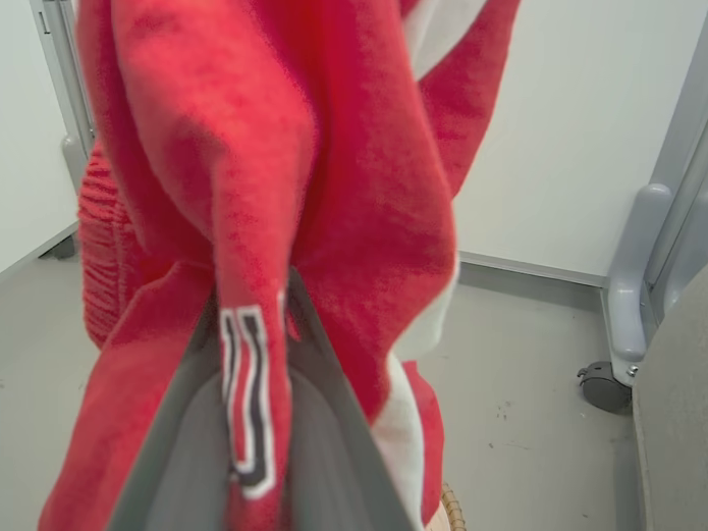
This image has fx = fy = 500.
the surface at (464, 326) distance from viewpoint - 84.4 cm
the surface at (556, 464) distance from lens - 65.7 cm
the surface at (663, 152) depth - 72.5 cm
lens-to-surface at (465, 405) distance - 72.0 cm
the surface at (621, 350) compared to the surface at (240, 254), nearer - The surface at (240, 254)
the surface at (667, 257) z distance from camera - 78.9 cm
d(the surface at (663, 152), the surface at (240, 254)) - 78.2 cm
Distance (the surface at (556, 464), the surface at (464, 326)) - 24.0 cm
